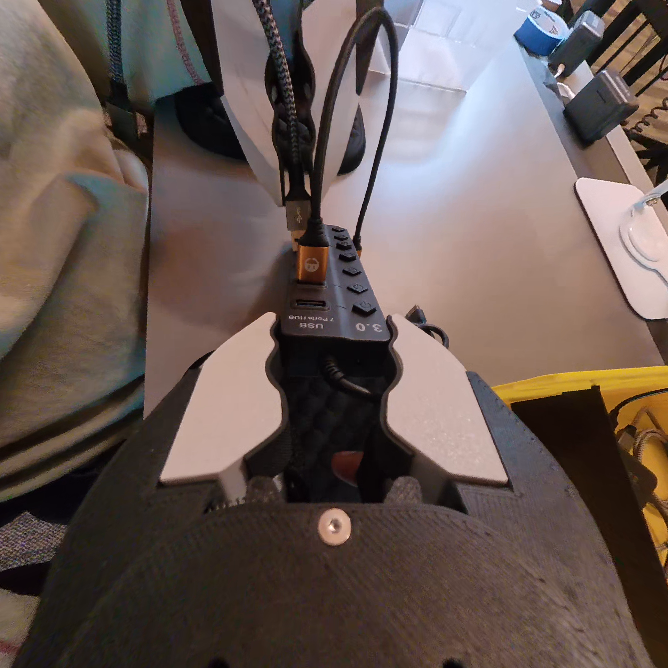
The distance from the camera to the spot at <189, 259> is 8.8 inches.
When the spot at <243, 450> and the spot at <430, 288> are compared by camera distance, the farther is the spot at <430, 288>.
Along the camera's viewing axis, the spot at <420, 108> is 14.5 inches out.
Between the spot at <219, 341> and the spot at <662, 97>, the object deeper in the scene is the spot at <662, 97>.
The camera is separated from the spot at <48, 459> by 8.9 inches.
The vector from the spot at <420, 108> to the spot at <219, 341> has a length of 15.6 inches.
